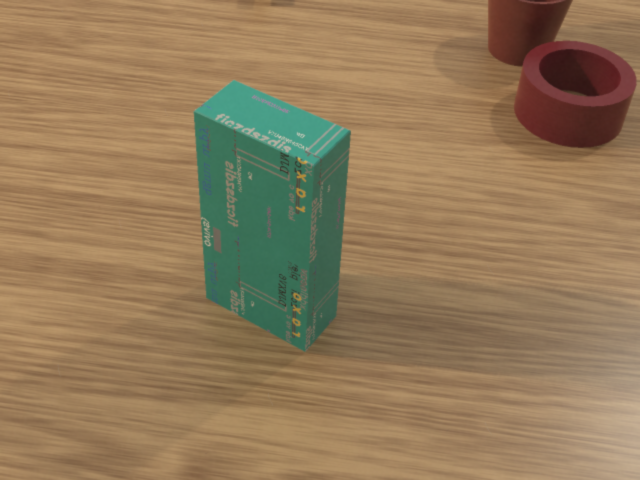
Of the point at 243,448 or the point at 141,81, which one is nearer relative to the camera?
the point at 243,448

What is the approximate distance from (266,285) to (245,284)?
0.85 inches

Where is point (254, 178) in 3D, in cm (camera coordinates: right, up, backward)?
(-4.2, 4.0, -61.3)

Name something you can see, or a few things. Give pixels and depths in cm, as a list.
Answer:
- box [271, 210]: 62.3 cm

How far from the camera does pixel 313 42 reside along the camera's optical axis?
3.252ft

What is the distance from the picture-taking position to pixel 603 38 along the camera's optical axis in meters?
1.018

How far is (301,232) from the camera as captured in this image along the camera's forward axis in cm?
61.9

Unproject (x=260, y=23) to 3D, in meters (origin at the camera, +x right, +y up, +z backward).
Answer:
(-0.063, 0.231, -1.013)

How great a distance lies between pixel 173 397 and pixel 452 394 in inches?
7.81

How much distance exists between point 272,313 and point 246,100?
0.541 feet

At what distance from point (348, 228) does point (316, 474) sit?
0.236 metres

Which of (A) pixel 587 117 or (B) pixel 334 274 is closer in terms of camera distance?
(B) pixel 334 274

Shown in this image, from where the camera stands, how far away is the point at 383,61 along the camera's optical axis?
3.188 ft

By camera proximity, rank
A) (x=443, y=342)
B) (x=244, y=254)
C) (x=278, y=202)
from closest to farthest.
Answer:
(x=278, y=202)
(x=244, y=254)
(x=443, y=342)

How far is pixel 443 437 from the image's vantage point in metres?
0.655

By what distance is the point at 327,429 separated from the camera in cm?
65.5

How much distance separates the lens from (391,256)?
775 mm

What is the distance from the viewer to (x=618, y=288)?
0.760m
